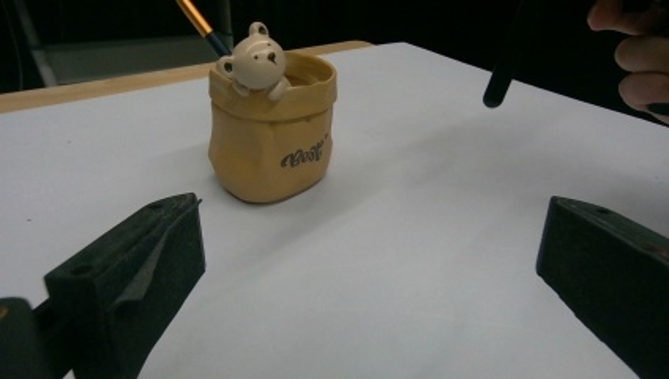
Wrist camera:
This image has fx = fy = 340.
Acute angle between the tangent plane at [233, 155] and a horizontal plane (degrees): 79°
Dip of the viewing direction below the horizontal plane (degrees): 37°
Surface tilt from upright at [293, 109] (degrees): 4°
